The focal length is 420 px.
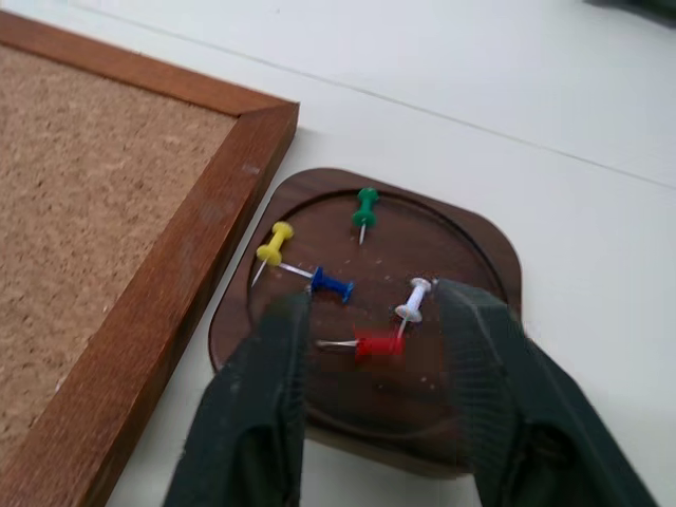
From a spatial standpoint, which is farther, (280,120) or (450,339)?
(280,120)

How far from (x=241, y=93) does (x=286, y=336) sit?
12.5 centimetres

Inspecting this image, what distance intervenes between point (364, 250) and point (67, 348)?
0.088 meters

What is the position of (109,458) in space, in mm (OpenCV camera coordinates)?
(-50, 46, 93)

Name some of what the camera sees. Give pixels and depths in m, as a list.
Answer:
- tray (487,248): 0.149 m

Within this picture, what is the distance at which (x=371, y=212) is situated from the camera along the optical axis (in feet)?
0.479

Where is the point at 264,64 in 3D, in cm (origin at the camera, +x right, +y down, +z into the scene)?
(-3.3, -9.4, 20.4)

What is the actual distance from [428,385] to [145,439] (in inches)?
3.01

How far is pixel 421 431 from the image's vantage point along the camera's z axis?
0.109 m

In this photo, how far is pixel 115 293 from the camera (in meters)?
0.113

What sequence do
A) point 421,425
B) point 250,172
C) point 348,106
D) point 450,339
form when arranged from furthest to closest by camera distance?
point 348,106, point 250,172, point 421,425, point 450,339

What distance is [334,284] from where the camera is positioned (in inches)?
5.08

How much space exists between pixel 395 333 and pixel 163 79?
133 millimetres

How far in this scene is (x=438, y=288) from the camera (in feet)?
0.308

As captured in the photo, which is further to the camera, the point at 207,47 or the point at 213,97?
the point at 207,47

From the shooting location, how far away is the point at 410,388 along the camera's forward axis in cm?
11.6

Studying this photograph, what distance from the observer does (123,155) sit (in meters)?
0.141

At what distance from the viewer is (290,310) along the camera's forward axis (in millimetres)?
82
